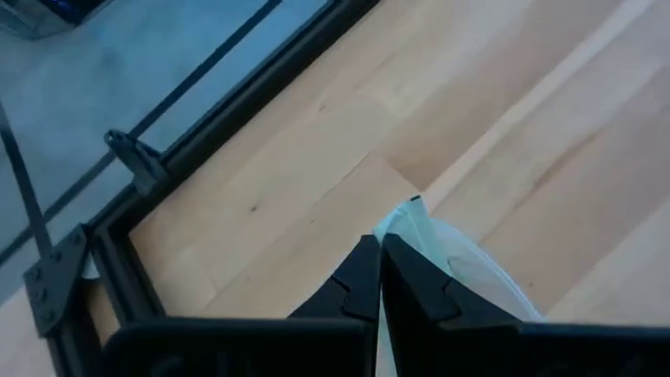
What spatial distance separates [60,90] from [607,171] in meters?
2.32

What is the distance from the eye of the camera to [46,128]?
1688mm

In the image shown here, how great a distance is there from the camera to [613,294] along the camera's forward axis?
17.1cm

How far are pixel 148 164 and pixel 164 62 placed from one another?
1611mm

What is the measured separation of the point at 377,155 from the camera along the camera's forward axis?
23.5 centimetres

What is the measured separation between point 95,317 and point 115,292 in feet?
0.11

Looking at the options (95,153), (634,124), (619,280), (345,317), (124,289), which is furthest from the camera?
(95,153)

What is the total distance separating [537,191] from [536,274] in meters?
0.05

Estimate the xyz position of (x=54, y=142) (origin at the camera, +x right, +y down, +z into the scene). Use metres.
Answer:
(-1.375, -0.239, 1.627)

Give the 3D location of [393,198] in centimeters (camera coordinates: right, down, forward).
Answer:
(3.6, 0.4, 22.1)

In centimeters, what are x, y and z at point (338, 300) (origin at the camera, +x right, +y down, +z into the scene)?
(0.0, 2.1, 6.4)

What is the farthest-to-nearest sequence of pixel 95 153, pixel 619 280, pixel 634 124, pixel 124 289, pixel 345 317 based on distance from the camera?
pixel 95 153 > pixel 124 289 > pixel 634 124 > pixel 619 280 > pixel 345 317

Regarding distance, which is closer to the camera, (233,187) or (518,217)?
(518,217)

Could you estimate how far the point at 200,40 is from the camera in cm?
157.8

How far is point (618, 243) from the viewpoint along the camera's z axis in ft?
0.58

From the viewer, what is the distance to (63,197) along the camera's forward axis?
1480mm

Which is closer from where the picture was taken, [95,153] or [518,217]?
[518,217]

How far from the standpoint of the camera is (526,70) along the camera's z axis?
0.738ft

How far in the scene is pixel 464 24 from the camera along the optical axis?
0.822 ft

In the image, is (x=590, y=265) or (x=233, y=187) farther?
(x=233, y=187)

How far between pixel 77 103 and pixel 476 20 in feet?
6.67

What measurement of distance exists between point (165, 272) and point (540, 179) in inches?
10.32

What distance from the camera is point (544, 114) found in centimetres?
21.2
